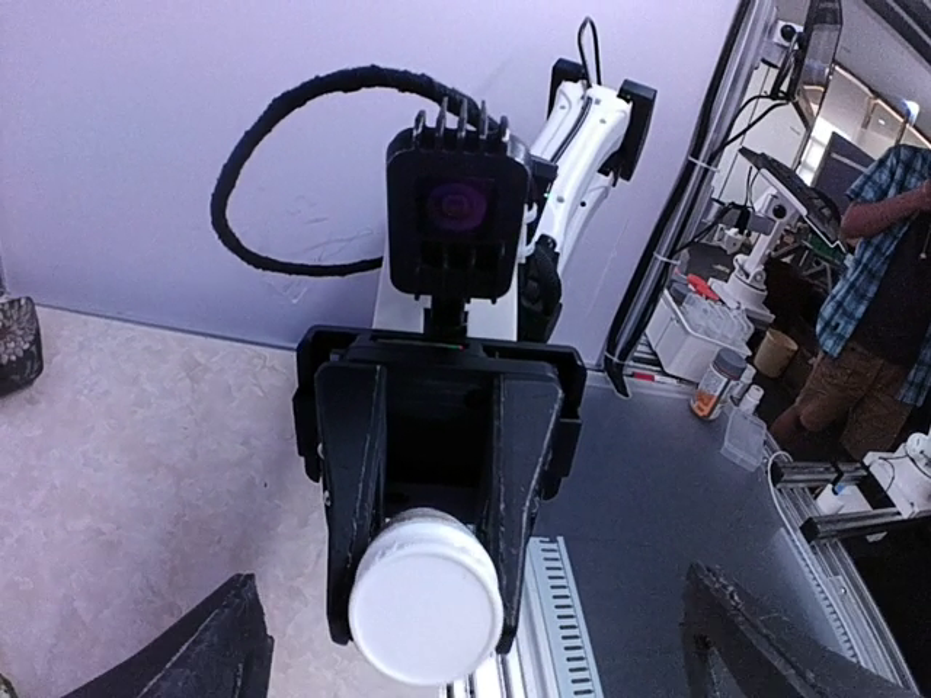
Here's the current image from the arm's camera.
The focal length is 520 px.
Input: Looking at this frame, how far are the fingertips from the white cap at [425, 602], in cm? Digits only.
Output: 1.4
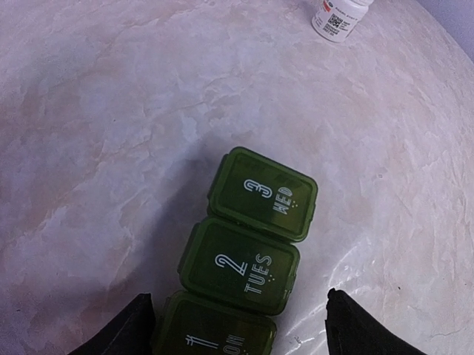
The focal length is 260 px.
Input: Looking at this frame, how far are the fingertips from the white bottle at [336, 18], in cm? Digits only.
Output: 19.7
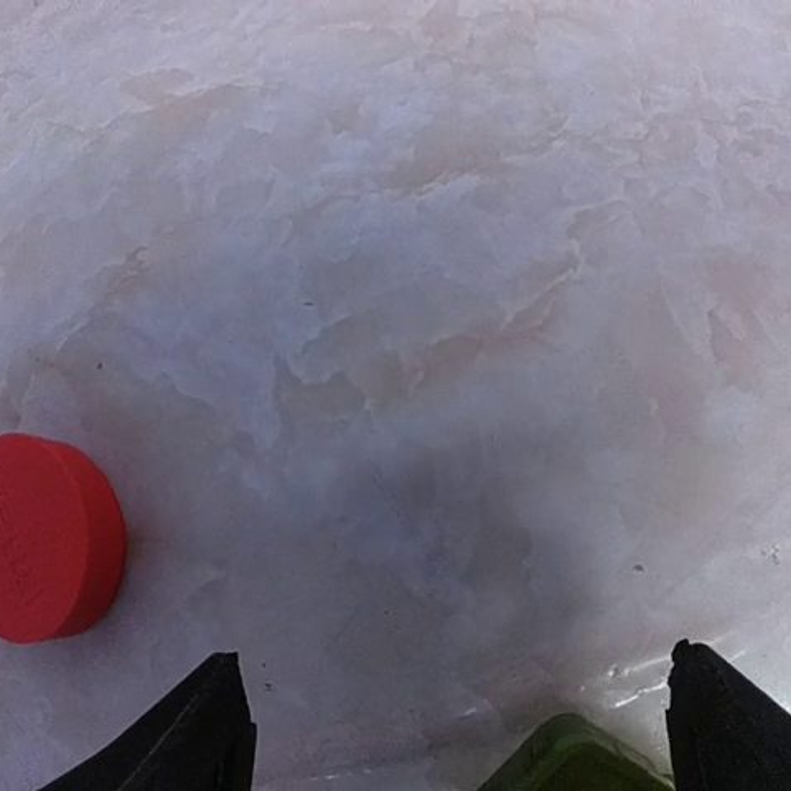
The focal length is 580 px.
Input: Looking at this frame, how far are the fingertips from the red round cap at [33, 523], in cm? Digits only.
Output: 10.2
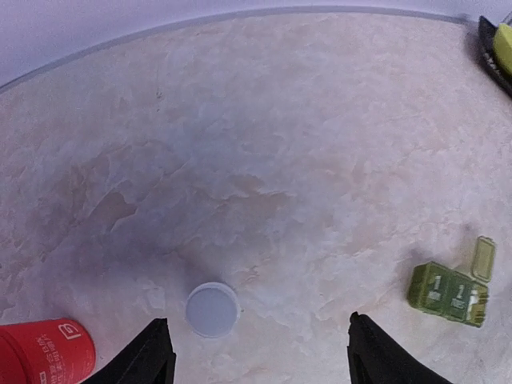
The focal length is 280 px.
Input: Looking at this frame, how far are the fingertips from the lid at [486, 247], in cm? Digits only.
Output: 24.3
